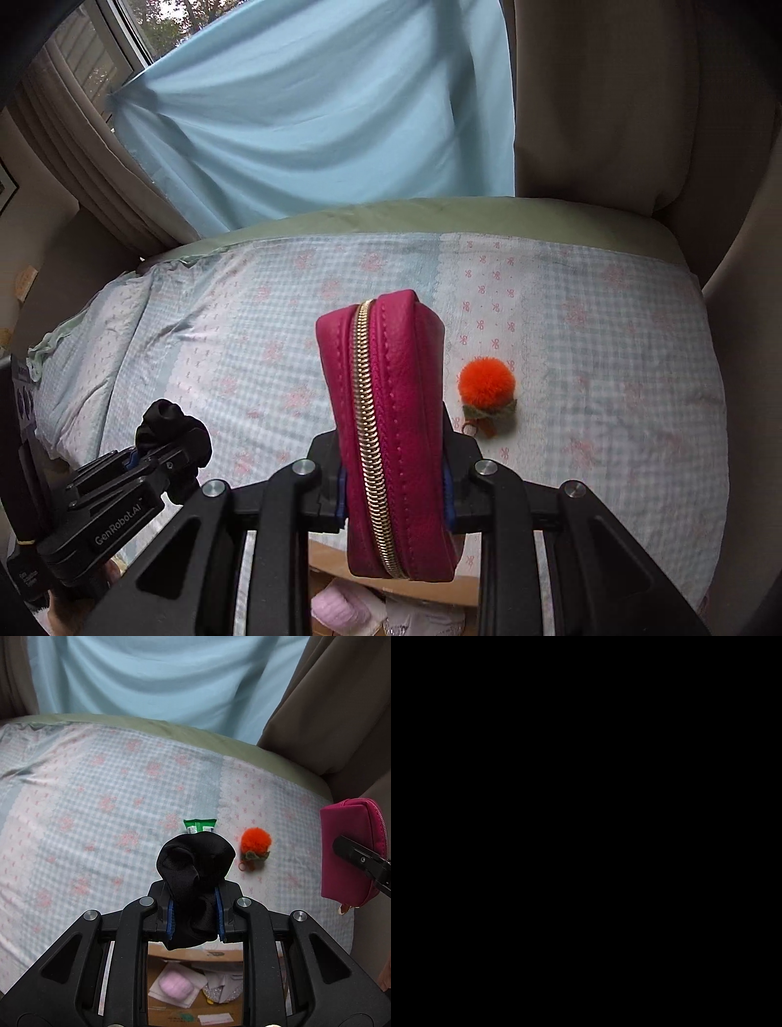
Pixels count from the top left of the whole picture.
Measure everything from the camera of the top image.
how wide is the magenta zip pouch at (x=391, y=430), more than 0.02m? Yes.
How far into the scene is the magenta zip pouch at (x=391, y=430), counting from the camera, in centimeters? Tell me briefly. The magenta zip pouch at (x=391, y=430) lies at roughly 8.2cm from the camera.
